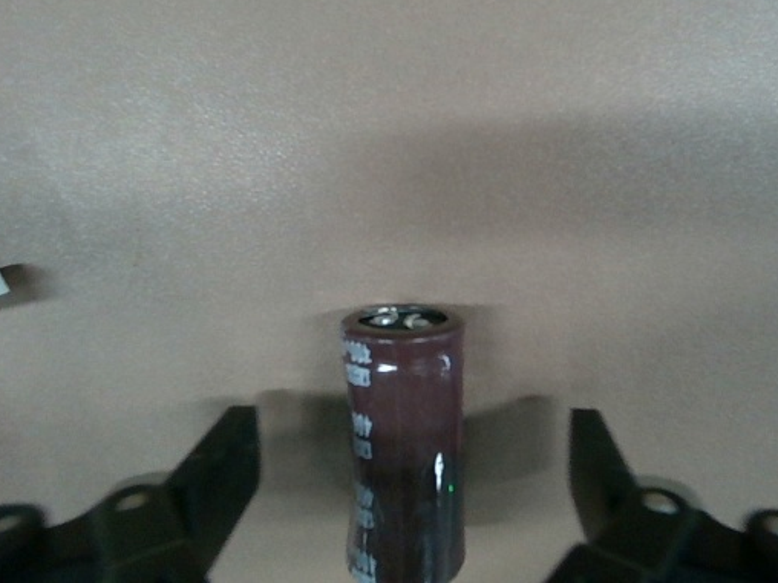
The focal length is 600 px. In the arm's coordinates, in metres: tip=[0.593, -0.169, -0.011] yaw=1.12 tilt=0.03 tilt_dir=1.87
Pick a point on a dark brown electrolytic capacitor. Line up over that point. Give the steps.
Dark brown electrolytic capacitor: at (402, 438)
Going straight down, the gripper lands at: (413, 446)
Error right in the picture ≈ -0.001 m
Error up in the picture ≈ 0.017 m
Picture right, in the arm's axes = (cos(yaw), sin(yaw)) = (cos(1.12), sin(1.12)) = (0.436, 0.900)
Picture up, in the arm's axes = (-sin(yaw), cos(yaw)) = (-0.900, 0.436)
Move = error right × picture right + error up × picture up = -0.001 × (0.436, 0.900) + 0.017 × (-0.900, 0.436) = (-0.016, 0.007) m
New position = tip + move = (0.593, -0.169) + (-0.016, 0.007) = (0.577, -0.162) m
Distance to move = √((-0.016)² + 0.007²) = 0.017 m
Lined up already (within 0.02 m)? 0.017 < 0.02, so yes
